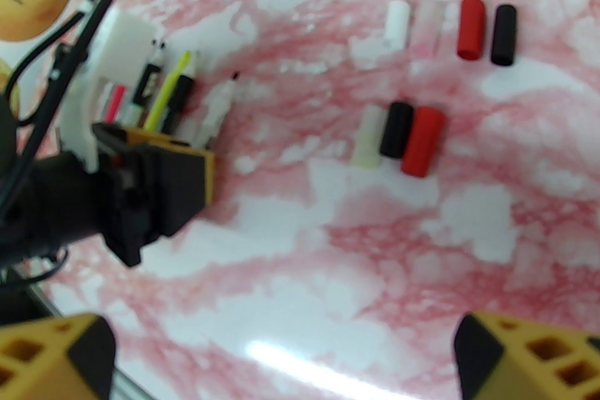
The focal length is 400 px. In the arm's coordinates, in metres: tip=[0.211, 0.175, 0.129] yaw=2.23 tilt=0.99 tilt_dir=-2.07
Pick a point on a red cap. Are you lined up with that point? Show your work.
Red cap: pixel (429, 125)
Going straight down, the gripper lands at: (414, 320)
Gap right in the picture ≈ 0.022 m
Gap up in the picture ≈ 0.102 m
Picture right, in the arm's axes = (cos(yaw), sin(yaw)) = (cos(2.23), sin(2.23)) = (-0.612, 0.790)
Picture up, in the arm's axes = (-sin(yaw), cos(yaw)) = (-0.790, -0.612)
Move = gap right × picture right + gap up × picture up = 0.022 × (-0.612, 0.790) + 0.102 × (-0.790, -0.612) = (-0.094, -0.045) m
New position = tip + move = (0.211, 0.175) + (-0.094, -0.045) = (0.117, 0.130) m
Length of the move = √((-0.094)² + (-0.045)²) = 0.104 m
Lined up (within 0.02 m)? 0.104 ≥ 0.02, so no
